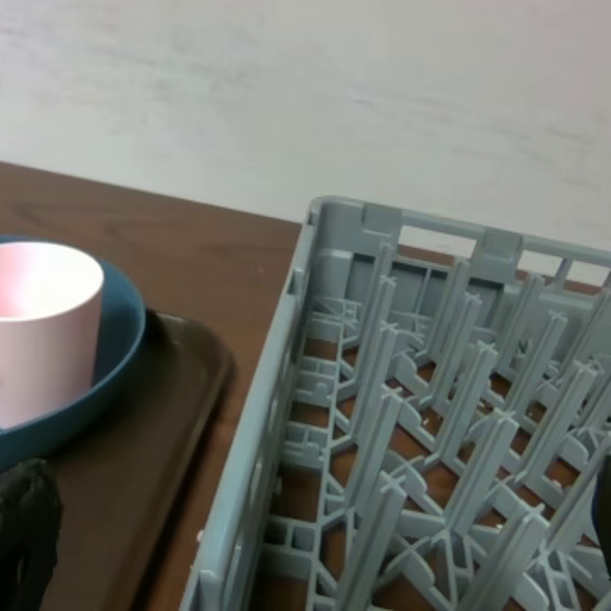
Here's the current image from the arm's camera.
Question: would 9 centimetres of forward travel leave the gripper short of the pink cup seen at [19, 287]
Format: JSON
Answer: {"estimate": true}

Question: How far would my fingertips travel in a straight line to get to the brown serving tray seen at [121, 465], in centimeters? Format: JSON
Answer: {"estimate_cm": 22.9}

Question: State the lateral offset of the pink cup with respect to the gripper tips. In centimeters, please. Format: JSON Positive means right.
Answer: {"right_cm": -16.6}

